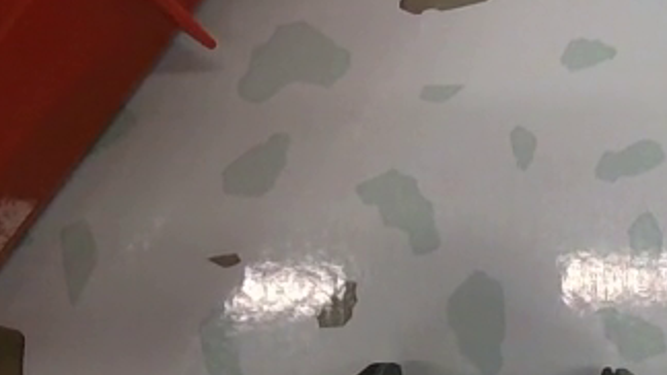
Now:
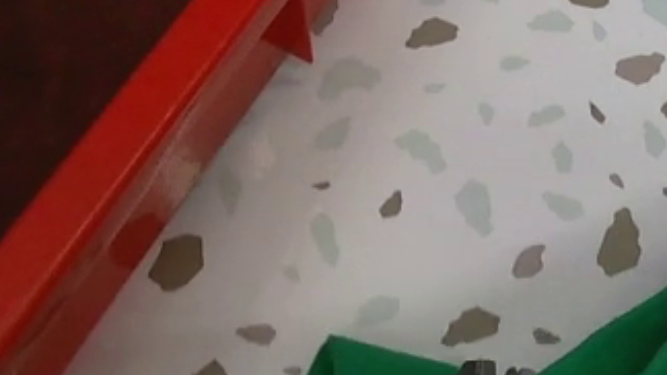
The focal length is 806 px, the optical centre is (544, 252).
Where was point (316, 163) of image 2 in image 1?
[221, 220]
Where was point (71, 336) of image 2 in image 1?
out of view
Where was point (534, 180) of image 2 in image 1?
[588, 281]
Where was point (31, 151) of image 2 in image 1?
out of view
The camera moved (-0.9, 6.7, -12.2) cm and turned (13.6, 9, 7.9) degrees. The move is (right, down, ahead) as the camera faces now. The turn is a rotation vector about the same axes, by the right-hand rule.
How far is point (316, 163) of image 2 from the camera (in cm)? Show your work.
Match in image 1: (221, 220)
Lens distortion: small
Without the rotation = (221, 220) rotated by (-13.6, -9, -7.9) degrees = (64, 478)
Disparity in y = 478 − 163 = 315 px
Pixels from centre = 478 − 252 = 226 px
Depth = (focal length × move down − pixels from centre × move ahead) / disparity = (806 × 6.7 − 226 × (-12.2)) / 315 = (5400.2 − (-2757.2)) / 315 = 8157.4 / 315 = 25.9 cm
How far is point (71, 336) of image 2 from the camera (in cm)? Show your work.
Match in image 1: out of view, so can't triangulate
Depth by eye ≈ 21.4 cm
